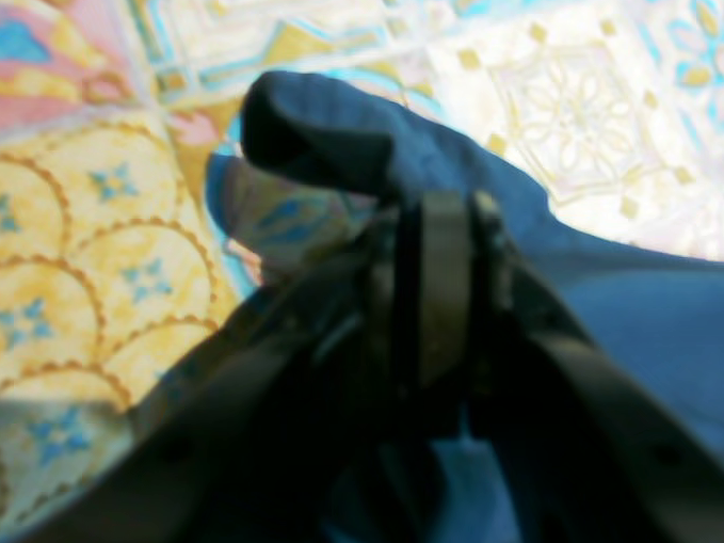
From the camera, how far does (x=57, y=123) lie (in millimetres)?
164

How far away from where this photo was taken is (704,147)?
210 mm

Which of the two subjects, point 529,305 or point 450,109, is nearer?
point 529,305

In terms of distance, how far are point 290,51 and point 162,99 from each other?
41 mm

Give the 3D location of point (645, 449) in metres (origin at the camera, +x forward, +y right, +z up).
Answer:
(0.060, 0.031, -0.019)

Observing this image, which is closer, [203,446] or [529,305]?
[203,446]

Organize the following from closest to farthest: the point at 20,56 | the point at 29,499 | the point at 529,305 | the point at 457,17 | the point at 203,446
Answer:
the point at 203,446 < the point at 529,305 < the point at 29,499 < the point at 20,56 < the point at 457,17

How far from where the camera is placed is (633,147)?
0.203 metres

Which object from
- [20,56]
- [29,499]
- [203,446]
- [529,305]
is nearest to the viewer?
[203,446]

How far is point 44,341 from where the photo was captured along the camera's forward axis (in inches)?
5.89

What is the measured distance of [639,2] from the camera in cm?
22.2

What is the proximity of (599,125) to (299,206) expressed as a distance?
0.114m

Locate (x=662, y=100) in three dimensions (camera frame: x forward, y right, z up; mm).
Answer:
(212, 117, 66)

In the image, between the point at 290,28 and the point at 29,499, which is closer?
the point at 29,499

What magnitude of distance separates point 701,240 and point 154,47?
0.627ft

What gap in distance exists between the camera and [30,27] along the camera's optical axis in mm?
168

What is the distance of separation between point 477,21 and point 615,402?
0.562ft

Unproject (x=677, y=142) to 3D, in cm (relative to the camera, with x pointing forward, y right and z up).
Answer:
(20.8, 12.1, 4.9)

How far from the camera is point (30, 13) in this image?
169mm

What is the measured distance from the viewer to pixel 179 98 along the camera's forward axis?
17.2cm

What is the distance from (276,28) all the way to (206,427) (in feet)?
0.487

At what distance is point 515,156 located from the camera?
19.1 centimetres
